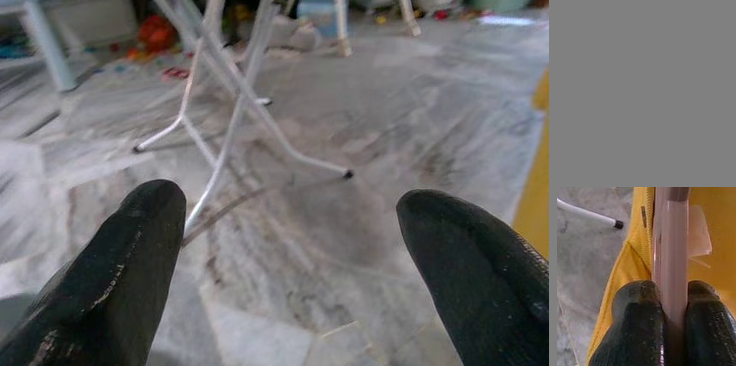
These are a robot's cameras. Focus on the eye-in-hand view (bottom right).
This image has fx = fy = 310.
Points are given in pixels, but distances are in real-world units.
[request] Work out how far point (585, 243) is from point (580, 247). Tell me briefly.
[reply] Roughly 2.1 centimetres in a straight line.
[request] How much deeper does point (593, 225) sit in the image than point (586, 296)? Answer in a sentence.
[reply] Point (593, 225) is farther by 16.2 centimetres.
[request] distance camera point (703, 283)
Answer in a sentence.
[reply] That's 8.3 centimetres.
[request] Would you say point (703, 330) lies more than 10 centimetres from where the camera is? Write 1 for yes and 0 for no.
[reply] 0
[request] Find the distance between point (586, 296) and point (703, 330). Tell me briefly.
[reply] Around 84.1 centimetres, point to point.
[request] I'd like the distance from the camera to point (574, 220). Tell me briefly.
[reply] 105.7 centimetres, roughly.
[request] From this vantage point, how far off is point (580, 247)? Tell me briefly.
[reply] Estimated at 98.7 centimetres.
